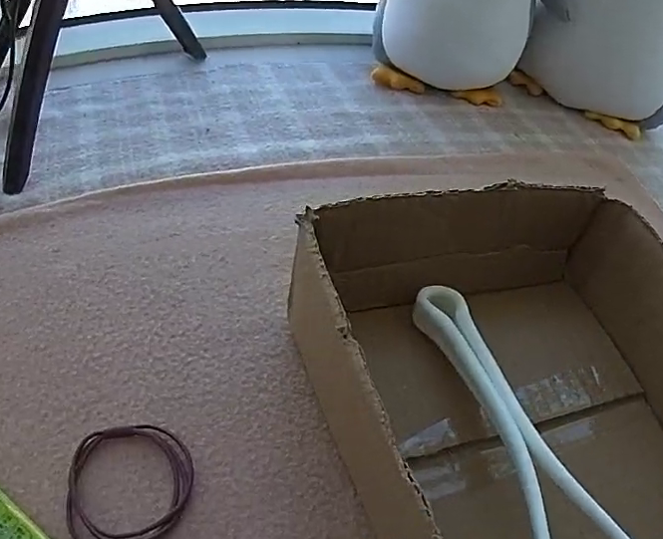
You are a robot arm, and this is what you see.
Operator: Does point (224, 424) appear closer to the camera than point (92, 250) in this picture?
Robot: Yes.
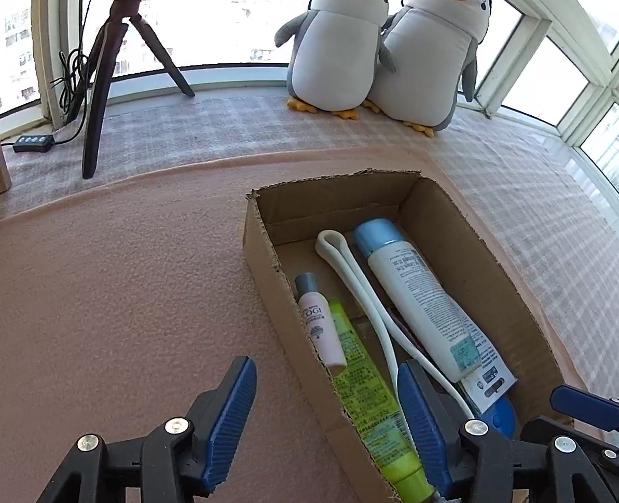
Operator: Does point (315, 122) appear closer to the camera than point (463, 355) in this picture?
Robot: No.
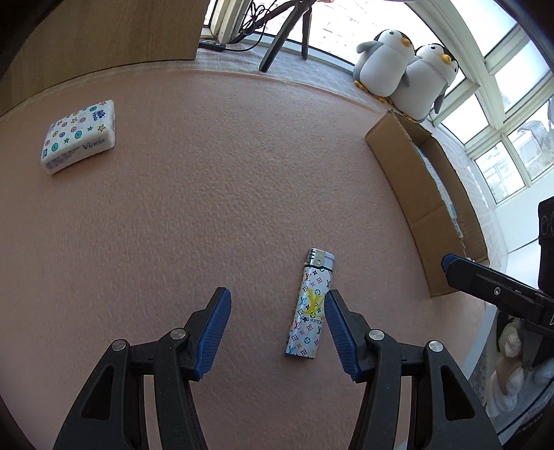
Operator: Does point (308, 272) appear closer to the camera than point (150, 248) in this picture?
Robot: No.
